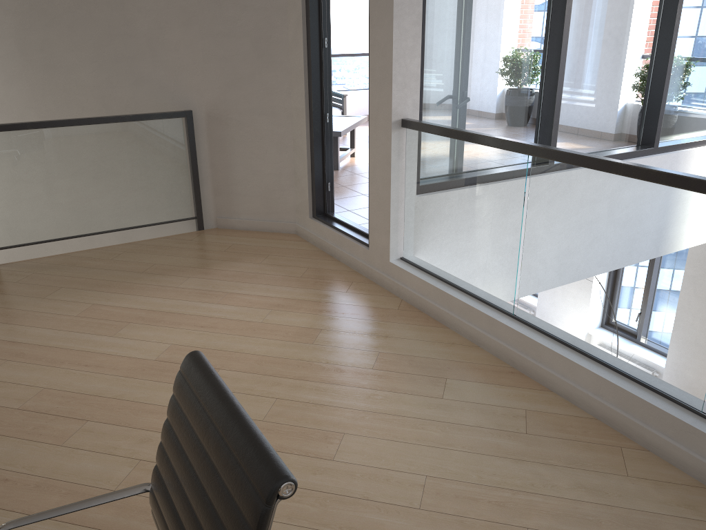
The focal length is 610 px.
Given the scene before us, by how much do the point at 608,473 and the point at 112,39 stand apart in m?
4.70

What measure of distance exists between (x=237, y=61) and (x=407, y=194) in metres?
1.93

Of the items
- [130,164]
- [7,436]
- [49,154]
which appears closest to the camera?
[7,436]

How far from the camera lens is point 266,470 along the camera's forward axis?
93 centimetres

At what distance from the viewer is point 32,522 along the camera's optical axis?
1.24 metres

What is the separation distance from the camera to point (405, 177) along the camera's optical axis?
3.78 meters

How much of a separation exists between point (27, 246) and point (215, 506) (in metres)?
5.70

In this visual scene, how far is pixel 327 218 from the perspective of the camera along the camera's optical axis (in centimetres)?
478

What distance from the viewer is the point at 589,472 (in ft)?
7.77

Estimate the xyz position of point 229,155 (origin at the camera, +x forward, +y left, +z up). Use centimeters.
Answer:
(504, 101, 90)

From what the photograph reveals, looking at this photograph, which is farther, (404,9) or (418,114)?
(418,114)

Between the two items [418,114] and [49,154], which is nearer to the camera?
[418,114]

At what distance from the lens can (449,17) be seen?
3813mm

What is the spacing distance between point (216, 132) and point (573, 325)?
333 centimetres

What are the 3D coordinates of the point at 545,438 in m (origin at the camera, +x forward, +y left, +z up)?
(2.56, -0.80, -0.73)

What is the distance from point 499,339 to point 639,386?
2.50 ft

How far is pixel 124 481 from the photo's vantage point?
2340 mm

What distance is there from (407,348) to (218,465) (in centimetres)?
231

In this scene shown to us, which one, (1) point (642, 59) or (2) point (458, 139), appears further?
(1) point (642, 59)

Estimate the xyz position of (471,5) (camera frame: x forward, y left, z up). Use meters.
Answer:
(3.87, -0.75, 1.64)

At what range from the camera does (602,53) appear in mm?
4611

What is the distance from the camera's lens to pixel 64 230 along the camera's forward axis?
185 inches

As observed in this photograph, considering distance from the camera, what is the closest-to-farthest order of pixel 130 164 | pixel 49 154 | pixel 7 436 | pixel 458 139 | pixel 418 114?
pixel 7 436, pixel 458 139, pixel 418 114, pixel 49 154, pixel 130 164
